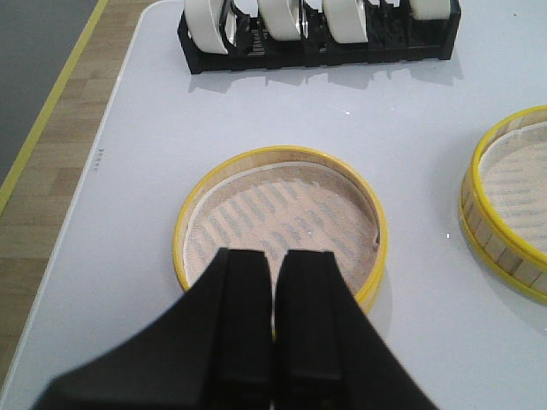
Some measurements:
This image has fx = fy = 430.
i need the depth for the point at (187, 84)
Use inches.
26.9 in
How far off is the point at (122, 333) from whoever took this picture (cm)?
47.2 cm
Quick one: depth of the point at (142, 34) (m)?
0.770 m
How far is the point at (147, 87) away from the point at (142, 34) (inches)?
5.9 in
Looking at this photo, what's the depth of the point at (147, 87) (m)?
0.689 m
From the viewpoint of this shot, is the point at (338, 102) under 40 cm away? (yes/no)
no
